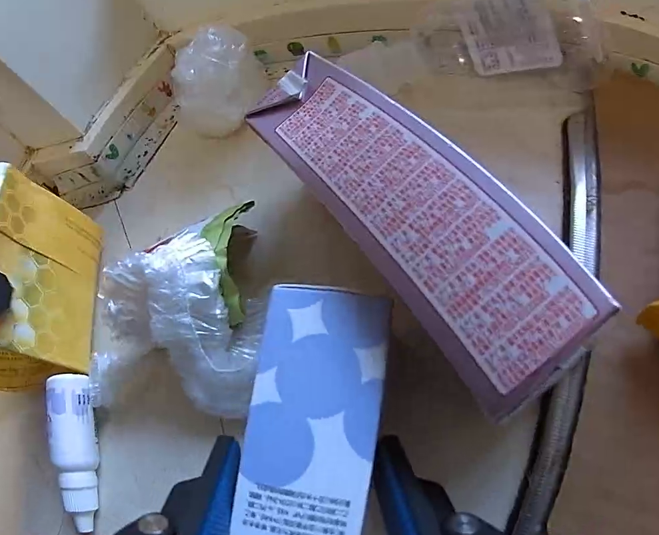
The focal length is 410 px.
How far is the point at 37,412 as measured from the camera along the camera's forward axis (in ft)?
0.58

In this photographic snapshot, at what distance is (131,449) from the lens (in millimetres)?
148

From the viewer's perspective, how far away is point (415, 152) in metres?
0.10

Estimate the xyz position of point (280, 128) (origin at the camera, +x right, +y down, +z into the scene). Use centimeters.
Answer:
(-1.6, -4.8, 13.4)

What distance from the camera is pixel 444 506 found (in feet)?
0.26

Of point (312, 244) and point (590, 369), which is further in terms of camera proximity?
point (312, 244)

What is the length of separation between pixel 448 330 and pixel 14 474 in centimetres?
24.6

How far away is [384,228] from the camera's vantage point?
101 millimetres

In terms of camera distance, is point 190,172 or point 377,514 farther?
point 190,172

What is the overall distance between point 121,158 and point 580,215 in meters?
0.25

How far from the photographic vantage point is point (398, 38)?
20.2cm

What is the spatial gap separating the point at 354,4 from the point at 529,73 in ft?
0.32

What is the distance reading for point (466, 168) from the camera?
0.303ft

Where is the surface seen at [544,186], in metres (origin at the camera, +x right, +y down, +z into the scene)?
(0.086, -0.036, 0.148)

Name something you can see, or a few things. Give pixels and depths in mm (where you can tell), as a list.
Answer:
- pale table [450,459]: 113 mm
- long pink drink carton [438,242]: 91 mm
- small blue-and-white cardboard box [312,386]: 104 mm
- yellow honeycomb-printed carton [37,280]: 147 mm
- crumpled clear plastic wrapper [171,316]
- small white dropper bottle [72,428]: 138 mm

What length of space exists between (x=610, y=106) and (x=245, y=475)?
209 millimetres

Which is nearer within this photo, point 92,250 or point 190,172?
point 92,250

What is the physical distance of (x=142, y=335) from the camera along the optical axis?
139 millimetres
